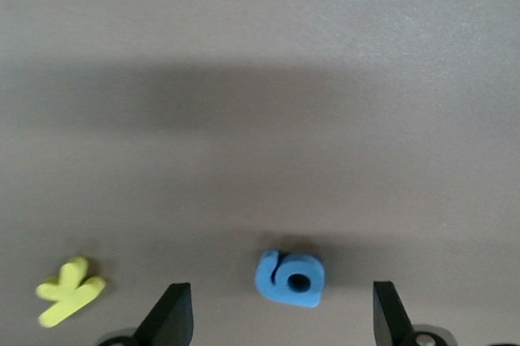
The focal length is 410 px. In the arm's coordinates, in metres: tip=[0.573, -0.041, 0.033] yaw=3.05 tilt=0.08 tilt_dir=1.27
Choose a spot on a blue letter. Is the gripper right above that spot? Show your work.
Blue letter: pixel (289, 279)
Going straight down, the gripper lands at: (285, 264)
Error right in the picture ≈ 0.002 m
Error up in the picture ≈ -0.009 m
Picture right, in the arm's axes = (cos(yaw), sin(yaw)) = (cos(3.05), sin(3.05)) = (-0.996, 0.091)
Picture up, in the arm's axes = (-sin(yaw), cos(yaw)) = (-0.091, -0.996)
Move = error right × picture right + error up × picture up = 0.002 × (-0.996, 0.091) + (-0.009) × (-0.091, -0.996) = (-0.001, 0.009) m
New position = tip + move = (0.573, -0.041) + (-0.001, 0.009) = (0.572, -0.032) m
Length of the move = √((-0.001)² + 0.009²) = 0.009 m
Lined up (within 0.02 m)? 0.009 < 0.02, so yes
